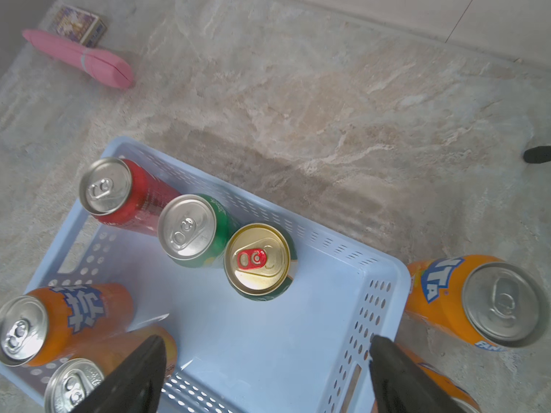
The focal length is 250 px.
Distance from the jaw tips to the orange can seen at (x=52, y=320) along the approach axis? Answer: 90 millimetres in the pointing direction.
Fingertips to the green Sprite can seen at (x=198, y=226), what's the distance? Answer: Around 142 millimetres to the green Sprite can seen at (x=198, y=226).
Should the hand be moved left or right to match up with the red can seen at (x=125, y=197)? Answer: Easy: left.
Please report the left/right offset of the gold-topped green can seen at (x=261, y=254) from the gripper. Answer: Should be 6 millimetres left.
Check: the orange can seen at (x=52, y=320) lies to the left of the end effector? Answer: Yep
What forward advance puts the fingertips level with the red can seen at (x=125, y=197)? Answer: Around 149 millimetres to go.
